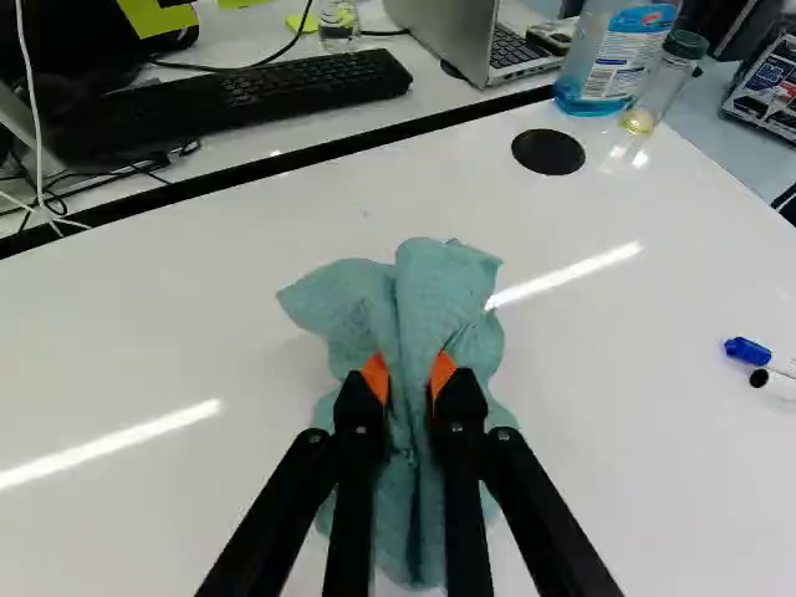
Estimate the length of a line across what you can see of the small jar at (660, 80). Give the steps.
Real size ≈ 4.1 cm
Edges: (649, 73), (678, 92)
Apparent size = sqrt((678 - 649)^2 + (92 - 73)^2) = 35 px
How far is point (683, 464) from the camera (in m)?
0.212
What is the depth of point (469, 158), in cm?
36.9
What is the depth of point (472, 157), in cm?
37.0
